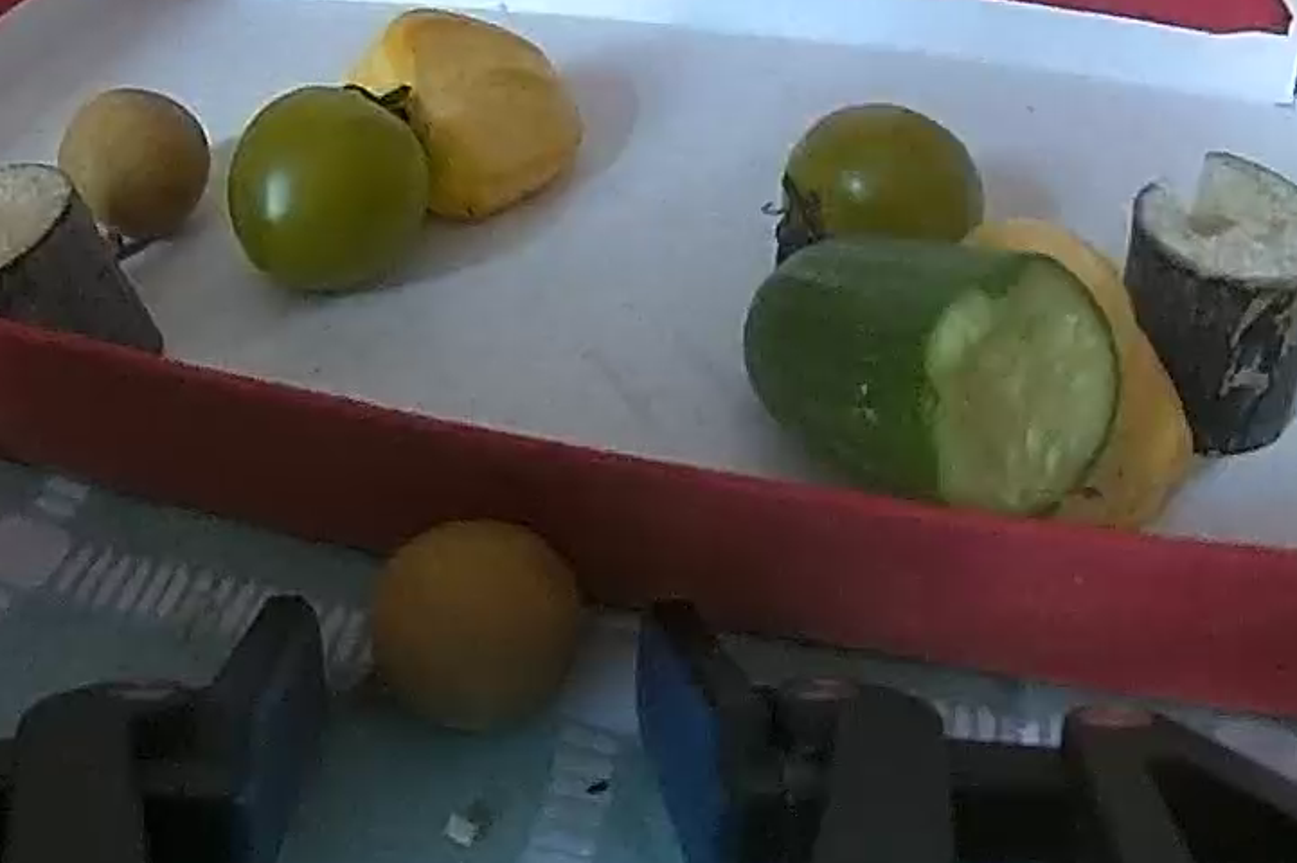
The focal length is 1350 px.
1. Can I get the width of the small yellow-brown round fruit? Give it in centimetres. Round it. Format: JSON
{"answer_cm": 3}
